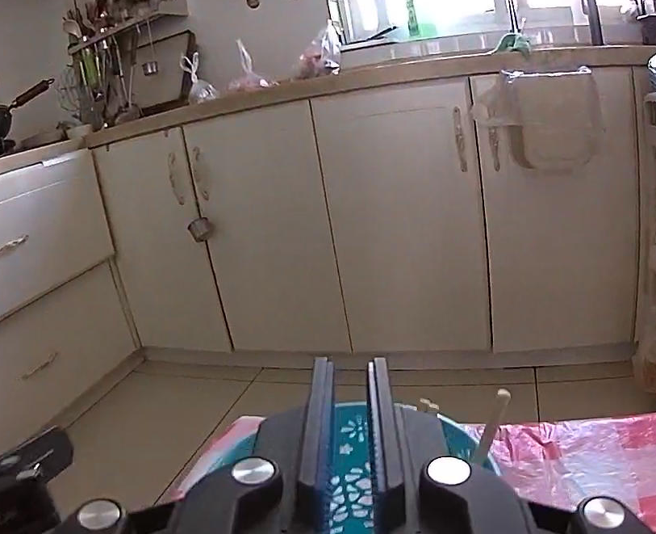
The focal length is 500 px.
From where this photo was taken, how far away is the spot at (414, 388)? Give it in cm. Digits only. 123
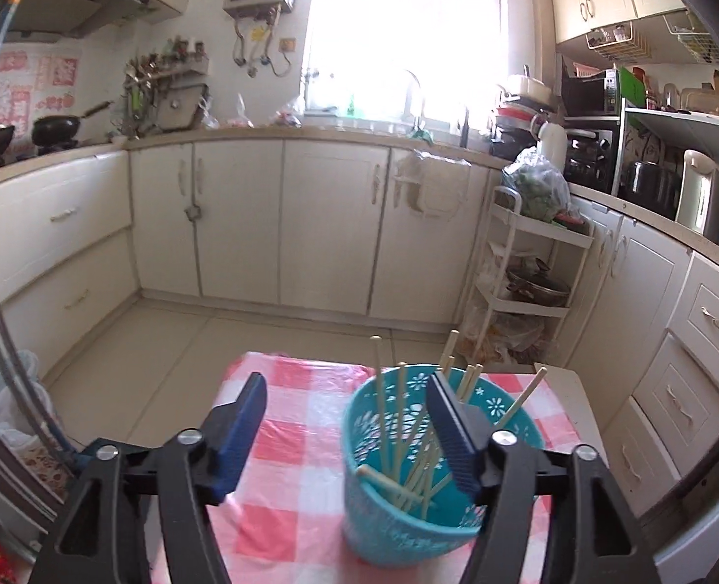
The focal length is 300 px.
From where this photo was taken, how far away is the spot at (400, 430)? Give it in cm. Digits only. 20
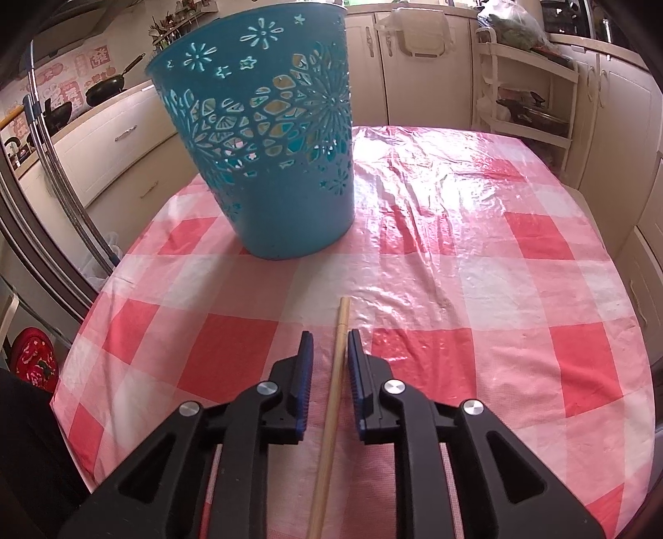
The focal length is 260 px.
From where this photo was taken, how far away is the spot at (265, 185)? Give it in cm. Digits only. 13
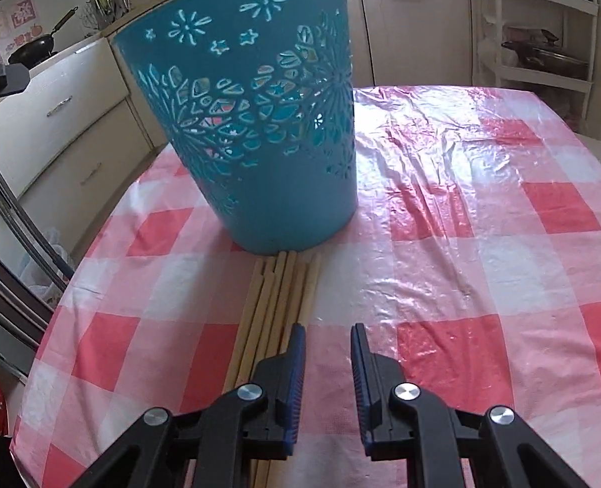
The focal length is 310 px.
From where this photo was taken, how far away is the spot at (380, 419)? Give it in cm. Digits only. 7
